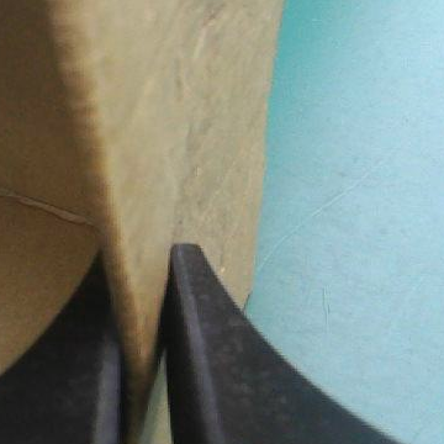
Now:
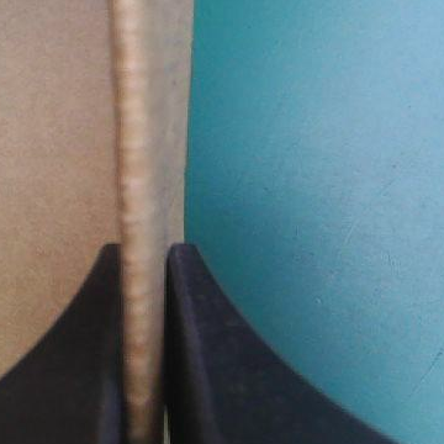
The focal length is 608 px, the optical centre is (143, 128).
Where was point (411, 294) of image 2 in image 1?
[361, 357]
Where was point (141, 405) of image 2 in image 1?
moved
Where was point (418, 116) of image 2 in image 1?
[393, 107]
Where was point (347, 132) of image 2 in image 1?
[291, 115]
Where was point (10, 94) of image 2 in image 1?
out of view
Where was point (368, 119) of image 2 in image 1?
[322, 102]
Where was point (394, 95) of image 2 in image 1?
[361, 79]
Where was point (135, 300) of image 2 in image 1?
moved
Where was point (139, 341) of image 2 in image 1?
moved
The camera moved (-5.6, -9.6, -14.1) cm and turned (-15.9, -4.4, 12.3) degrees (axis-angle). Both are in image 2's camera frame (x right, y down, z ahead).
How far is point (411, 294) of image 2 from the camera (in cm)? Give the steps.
In image 1: (361, 357)
Lens distortion: small
With the camera's turn undone = (361, 357) rotated by (15.9, 4.4, -12.3) degrees = (428, 129)
Parallax in y = 129 − 294 = -165 px
Pixels from centre = 129 − 128 = 1 px
Depth = (focal length × move down − pixels from centre × move ahead) / parallax = (608 × (-9.6) − 1 × (-14.1)) / (-165) = (-5836.8 − (-14.1)) / (-165) = -5822.7 / (-165) = 35.3 cm
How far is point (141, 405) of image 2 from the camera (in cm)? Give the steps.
In image 1: it moved, so can't triangulate
Depth ≈ 9.2 cm
